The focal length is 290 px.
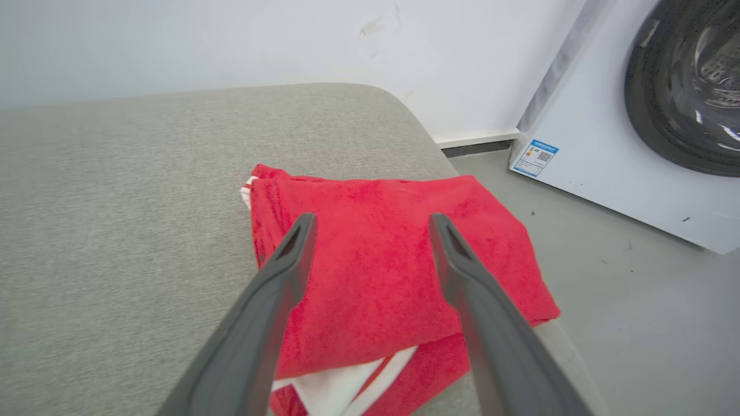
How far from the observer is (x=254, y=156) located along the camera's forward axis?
0.279m

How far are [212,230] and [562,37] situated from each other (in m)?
0.889

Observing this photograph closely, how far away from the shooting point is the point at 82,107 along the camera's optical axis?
31.7 centimetres

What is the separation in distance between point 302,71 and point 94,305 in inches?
20.30

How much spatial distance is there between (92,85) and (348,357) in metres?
0.632

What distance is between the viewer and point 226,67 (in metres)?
0.518

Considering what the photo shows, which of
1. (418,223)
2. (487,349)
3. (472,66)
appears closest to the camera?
(487,349)

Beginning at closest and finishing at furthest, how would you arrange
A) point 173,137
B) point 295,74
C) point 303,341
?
1. point 303,341
2. point 173,137
3. point 295,74

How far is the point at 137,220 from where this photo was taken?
213 millimetres

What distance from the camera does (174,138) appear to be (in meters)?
0.283

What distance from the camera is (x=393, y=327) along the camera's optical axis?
164 mm

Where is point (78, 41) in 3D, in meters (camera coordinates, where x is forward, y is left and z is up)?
(0.418, 0.456, 0.256)

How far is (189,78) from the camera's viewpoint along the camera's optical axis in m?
0.510

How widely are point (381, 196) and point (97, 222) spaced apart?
0.217 metres

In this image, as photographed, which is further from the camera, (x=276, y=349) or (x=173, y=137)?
(x=173, y=137)

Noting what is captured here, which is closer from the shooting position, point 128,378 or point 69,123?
point 128,378

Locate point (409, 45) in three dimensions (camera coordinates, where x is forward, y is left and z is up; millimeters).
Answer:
(592, -87, 334)

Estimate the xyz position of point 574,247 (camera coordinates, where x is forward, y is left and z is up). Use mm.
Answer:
(764, -568, -118)

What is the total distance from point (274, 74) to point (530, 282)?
1.830 feet

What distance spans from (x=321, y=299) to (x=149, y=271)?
126 mm

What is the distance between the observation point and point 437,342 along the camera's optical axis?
0.575ft

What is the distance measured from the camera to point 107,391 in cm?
14.7

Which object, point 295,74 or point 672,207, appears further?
point 672,207
